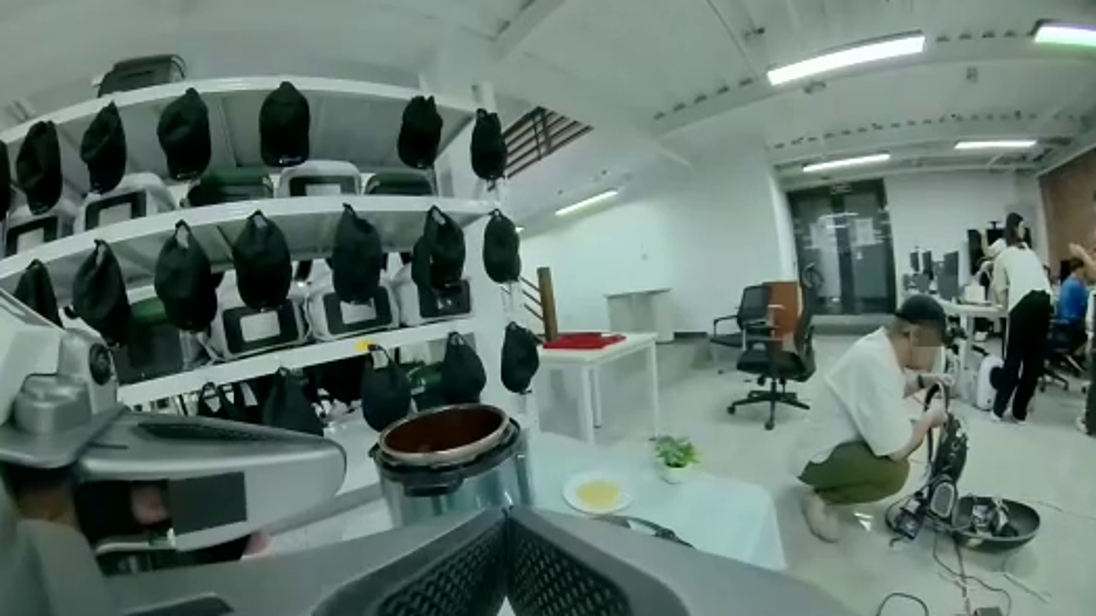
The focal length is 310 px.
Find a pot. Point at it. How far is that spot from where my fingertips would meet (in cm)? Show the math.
Where the fingertips would meet: pixel (485, 499), depth ≈ 10.7 cm
Pot: pixel (447, 460), depth ≈ 41.6 cm
Ahead = object depth − fingertip depth = 41.6 − 10.7 = 30.9 cm
Right of the fingertips ≈ -7.1 cm
Down from the fingertips ≈ 9.6 cm
Straight-line distance = √(ahead² + right² + down²) = √(30.9² + (-7.1)² + 9.6²) = 33.1 cm
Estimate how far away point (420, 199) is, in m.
0.955
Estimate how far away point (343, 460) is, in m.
0.128
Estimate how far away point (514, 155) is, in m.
4.533
